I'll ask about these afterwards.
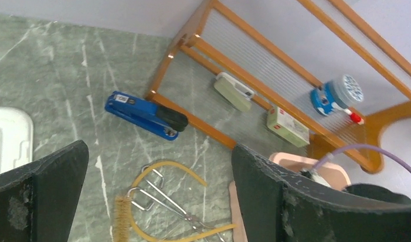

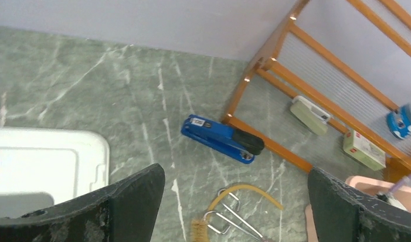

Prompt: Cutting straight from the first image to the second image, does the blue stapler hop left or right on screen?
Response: Right.

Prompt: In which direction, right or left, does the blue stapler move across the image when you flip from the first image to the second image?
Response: Right.

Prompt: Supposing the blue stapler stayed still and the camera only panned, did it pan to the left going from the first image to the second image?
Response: Yes.

